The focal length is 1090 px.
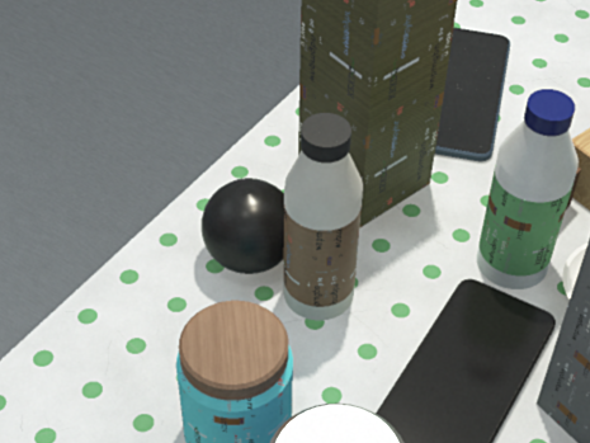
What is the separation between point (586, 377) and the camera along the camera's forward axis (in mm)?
643

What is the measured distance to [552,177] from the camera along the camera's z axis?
2.259 ft

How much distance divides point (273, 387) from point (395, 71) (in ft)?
0.747

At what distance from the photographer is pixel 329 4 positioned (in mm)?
698

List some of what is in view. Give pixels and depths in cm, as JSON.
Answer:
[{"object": "phone", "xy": [466, 378], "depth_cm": 70.6}, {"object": "bottle", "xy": [529, 193], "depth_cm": 69.7}]

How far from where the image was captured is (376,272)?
77.7 cm

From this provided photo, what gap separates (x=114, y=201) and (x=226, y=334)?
1.377 metres

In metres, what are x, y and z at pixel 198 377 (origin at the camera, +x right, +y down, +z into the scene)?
(-0.053, 0.086, 0.601)

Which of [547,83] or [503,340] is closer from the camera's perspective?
[503,340]

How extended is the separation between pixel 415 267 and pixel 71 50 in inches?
63.37

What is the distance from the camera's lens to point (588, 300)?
0.608 m

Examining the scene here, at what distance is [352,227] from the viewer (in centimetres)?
69.0

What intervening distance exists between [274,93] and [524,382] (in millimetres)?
1516

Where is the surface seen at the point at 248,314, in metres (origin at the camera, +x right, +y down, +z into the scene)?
(-0.027, 0.053, 0.630)

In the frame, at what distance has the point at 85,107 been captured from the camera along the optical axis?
2.132 meters

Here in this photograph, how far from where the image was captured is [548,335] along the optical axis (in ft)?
2.399
